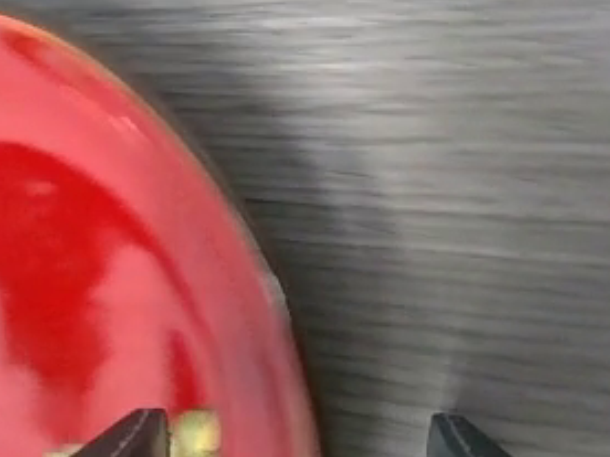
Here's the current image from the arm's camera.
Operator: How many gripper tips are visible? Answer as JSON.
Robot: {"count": 2}
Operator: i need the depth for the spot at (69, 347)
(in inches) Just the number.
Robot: 7.0
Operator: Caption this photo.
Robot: A shiny, round-edged dish sits on a streaked grey surface, seen close up from a gripper's camera.
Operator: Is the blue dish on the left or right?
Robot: The dish is on the left, but it's red rather than blue.
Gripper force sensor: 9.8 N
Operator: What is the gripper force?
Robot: The gripper force sensor reads 9.8 N.
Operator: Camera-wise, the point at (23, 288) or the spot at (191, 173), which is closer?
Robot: spot at (191, 173)
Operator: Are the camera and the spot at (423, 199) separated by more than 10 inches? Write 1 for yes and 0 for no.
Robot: 0
